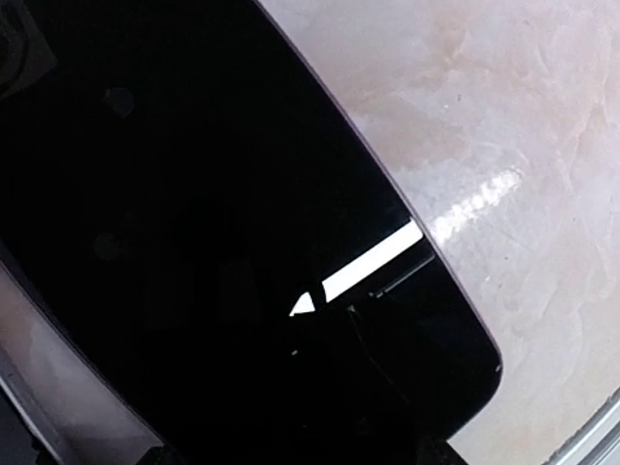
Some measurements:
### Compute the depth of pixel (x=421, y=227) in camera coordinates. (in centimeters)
It's about 10 centimeters away.

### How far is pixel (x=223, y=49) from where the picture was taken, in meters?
Maybe 0.09 meters.

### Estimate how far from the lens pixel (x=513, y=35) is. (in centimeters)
The depth is 10 centimeters.

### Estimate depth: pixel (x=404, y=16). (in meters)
I'd say 0.10 meters.

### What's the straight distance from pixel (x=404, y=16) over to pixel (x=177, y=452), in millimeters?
Estimated: 112 millimeters.

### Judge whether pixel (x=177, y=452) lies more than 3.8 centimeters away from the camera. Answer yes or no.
Yes.

